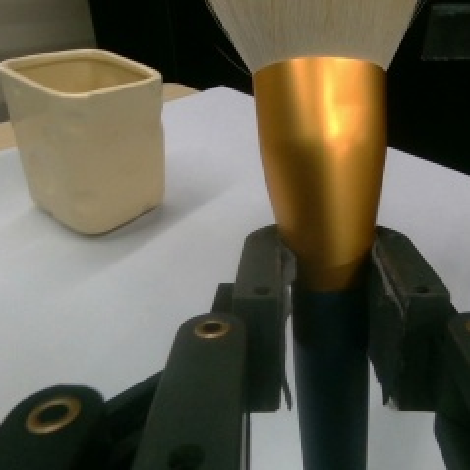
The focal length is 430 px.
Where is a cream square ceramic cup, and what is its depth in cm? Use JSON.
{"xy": [81, 189], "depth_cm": 28.5}
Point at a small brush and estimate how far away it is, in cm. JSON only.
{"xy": [315, 44], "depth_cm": 7.4}
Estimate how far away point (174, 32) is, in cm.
117.2
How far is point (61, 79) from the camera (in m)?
0.31
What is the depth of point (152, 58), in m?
1.23
